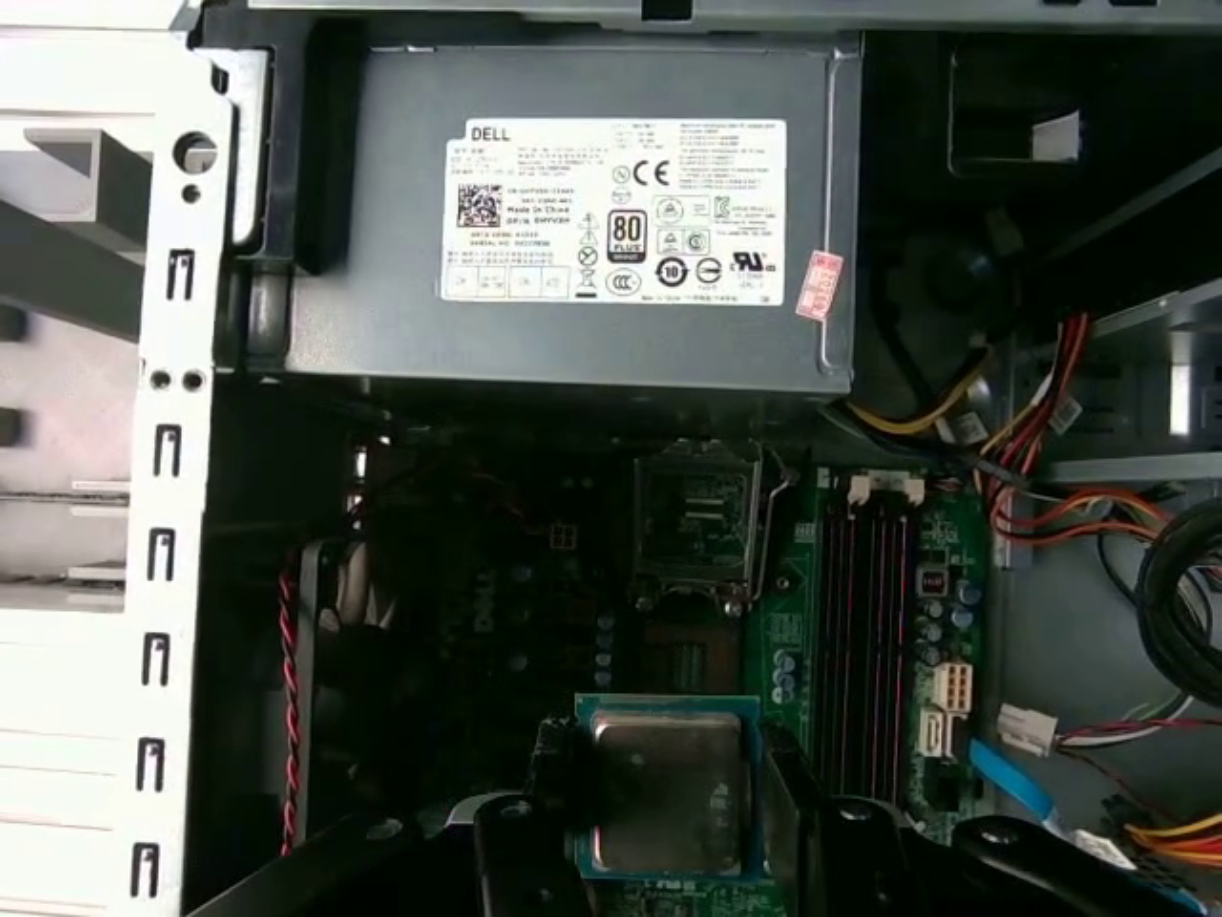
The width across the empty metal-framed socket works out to 0.049 m.
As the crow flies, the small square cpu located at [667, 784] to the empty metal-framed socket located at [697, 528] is 0.164 m.
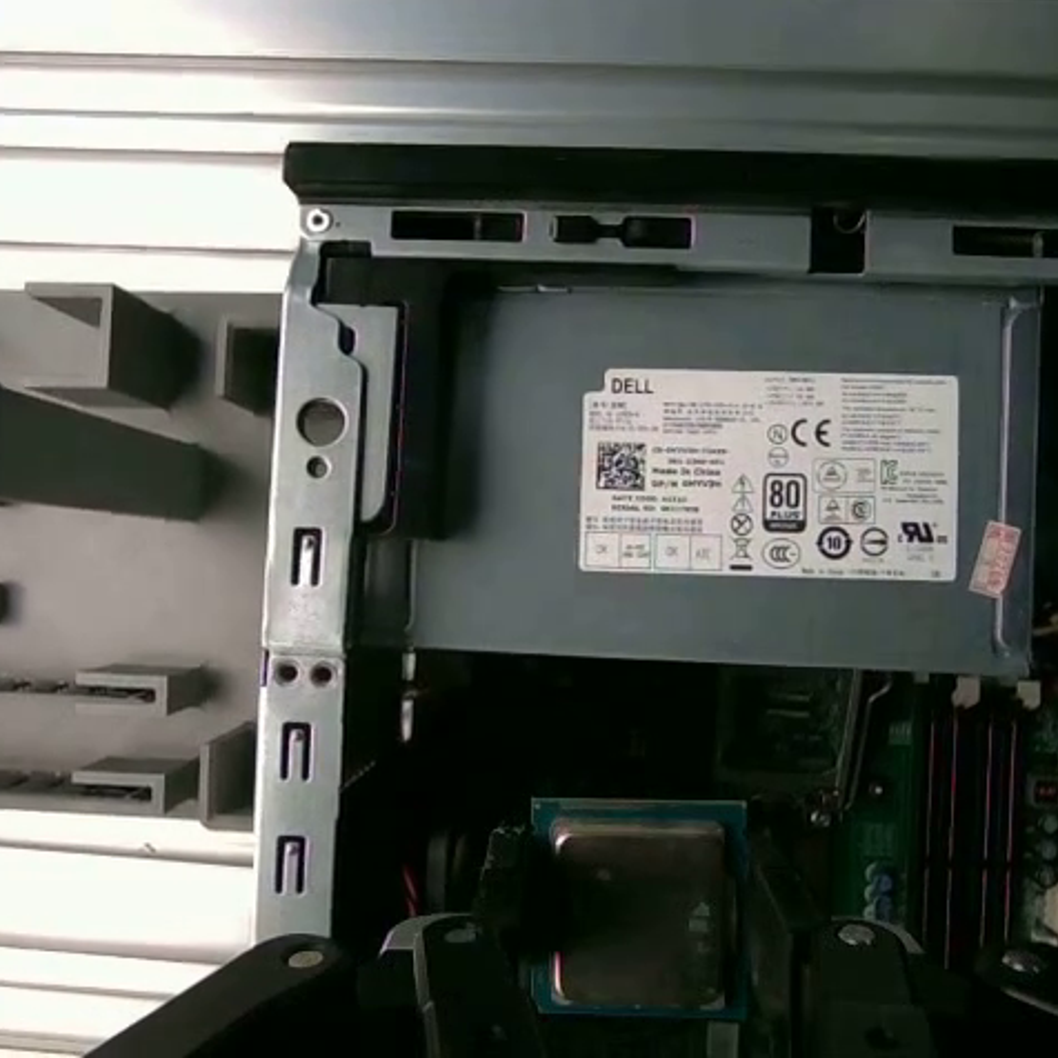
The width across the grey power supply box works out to 0.079 m.
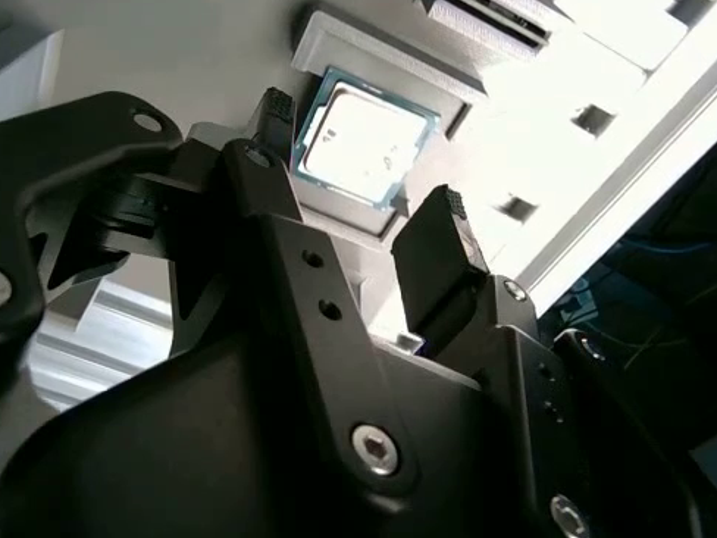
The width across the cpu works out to 0.037 m.
